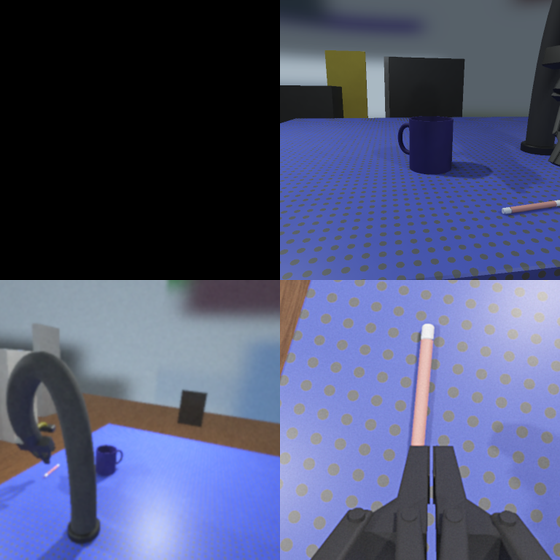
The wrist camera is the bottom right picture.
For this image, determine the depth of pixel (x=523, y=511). 18.1 cm or so.
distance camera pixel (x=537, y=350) About 18.7 cm from the camera.
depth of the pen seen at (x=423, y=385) The camera is 17.7 cm from the pen seen at (x=423, y=385).
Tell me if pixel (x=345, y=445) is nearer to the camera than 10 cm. No
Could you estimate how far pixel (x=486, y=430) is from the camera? Its depth is about 18.4 cm.
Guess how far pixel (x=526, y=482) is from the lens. I'd estimate 18.2 cm.
